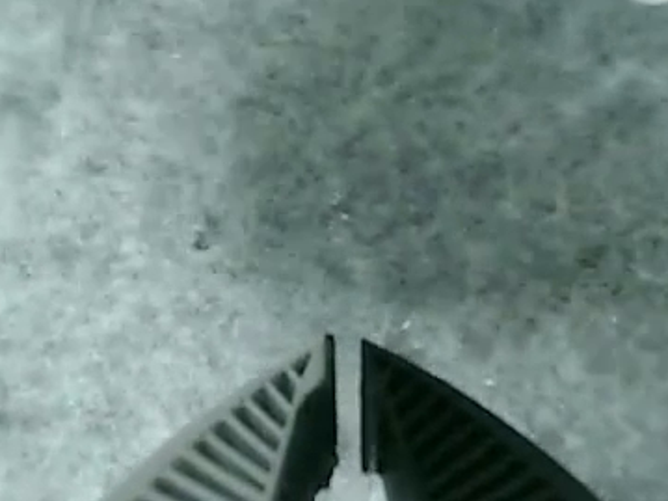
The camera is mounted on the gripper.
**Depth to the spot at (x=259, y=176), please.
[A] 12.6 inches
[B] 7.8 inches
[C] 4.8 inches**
[C]

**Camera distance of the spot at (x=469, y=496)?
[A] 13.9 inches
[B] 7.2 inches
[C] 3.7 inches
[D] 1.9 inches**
[C]

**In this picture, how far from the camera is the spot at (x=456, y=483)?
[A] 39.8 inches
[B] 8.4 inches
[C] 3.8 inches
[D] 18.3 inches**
[C]

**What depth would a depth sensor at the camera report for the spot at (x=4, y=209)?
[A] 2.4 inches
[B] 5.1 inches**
[B]

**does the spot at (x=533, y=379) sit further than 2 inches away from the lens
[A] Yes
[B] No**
[A]

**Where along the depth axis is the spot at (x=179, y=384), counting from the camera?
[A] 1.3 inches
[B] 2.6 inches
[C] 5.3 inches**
[C]

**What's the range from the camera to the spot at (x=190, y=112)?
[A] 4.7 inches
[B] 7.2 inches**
[A]

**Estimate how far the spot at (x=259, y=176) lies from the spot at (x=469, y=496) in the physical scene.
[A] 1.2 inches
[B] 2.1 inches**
[B]

